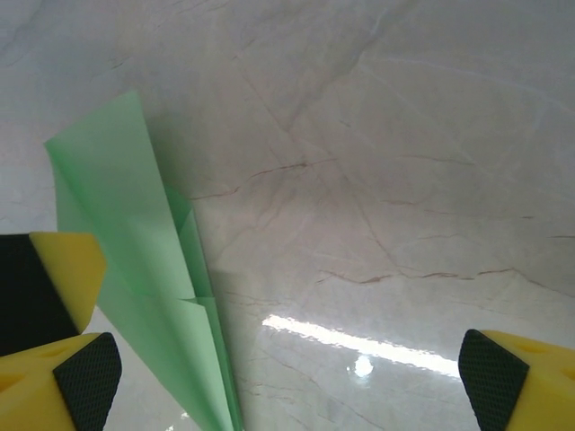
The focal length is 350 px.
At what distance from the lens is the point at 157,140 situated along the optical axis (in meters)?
0.185

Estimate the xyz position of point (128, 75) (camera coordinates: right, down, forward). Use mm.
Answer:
(-84, -76, 190)

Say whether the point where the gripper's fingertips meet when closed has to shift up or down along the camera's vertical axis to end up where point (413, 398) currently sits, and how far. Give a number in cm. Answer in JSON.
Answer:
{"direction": "down", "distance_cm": 3.5}

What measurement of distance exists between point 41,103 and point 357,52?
0.710 feet

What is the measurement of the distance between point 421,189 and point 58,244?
12.3 cm

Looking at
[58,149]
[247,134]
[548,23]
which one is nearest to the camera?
[548,23]

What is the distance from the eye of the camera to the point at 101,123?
0.582ft

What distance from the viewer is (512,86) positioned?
108 mm

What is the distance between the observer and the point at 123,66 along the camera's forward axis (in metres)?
0.191

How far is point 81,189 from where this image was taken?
188 mm

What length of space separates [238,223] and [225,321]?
5.2cm

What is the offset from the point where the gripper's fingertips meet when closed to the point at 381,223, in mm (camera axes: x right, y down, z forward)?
(36, -33, 41)

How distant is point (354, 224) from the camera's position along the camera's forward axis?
0.139 meters

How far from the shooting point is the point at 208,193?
6.80 inches

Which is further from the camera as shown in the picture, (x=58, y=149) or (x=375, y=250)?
(x=58, y=149)

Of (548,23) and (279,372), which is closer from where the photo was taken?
(548,23)

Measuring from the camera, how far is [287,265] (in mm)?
156

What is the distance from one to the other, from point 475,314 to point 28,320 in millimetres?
142

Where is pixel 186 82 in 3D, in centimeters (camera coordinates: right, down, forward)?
(-4.7, -6.6, 17.1)

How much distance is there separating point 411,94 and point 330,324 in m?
0.096

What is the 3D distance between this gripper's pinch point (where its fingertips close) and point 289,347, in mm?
72

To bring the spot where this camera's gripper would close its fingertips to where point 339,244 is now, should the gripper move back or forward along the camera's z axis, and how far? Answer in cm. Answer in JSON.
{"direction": "forward", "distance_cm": 5.0}

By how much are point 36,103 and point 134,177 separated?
12.6 centimetres

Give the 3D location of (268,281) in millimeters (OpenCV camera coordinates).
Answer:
(-7, 30, 162)

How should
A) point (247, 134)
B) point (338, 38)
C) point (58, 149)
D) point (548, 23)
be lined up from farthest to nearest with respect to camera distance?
point (58, 149) > point (247, 134) > point (338, 38) > point (548, 23)

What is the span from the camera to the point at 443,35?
11.6 cm
